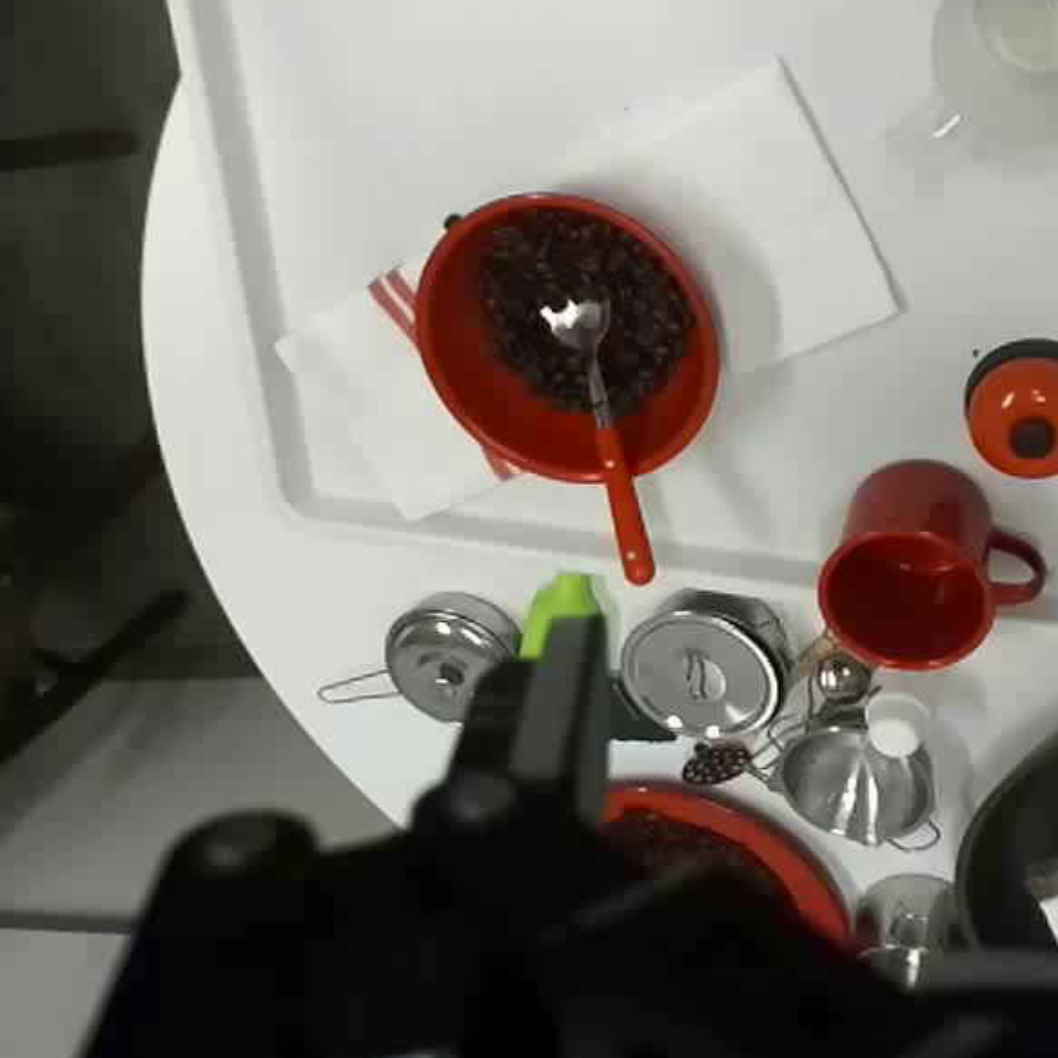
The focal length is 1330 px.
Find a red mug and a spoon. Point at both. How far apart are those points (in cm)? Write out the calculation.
Red mug: at (908, 596), depth ≈ 73.4 cm
Spoon: at (577, 320), depth ≈ 71.0 cm
Gap in the image plane ≈ 23.3 cm
Depth gap = 73.4 − 71.0 = 2.4 cm
Straight-line distance = √(gap in the image plane² + depth gap²) = √(23.3² + 2.4²) = 23.4 cm
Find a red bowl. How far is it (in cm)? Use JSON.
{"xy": [530, 432], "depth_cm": 73.4}
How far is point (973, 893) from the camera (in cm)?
83.8
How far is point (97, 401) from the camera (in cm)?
193.7
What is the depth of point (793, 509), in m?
0.77
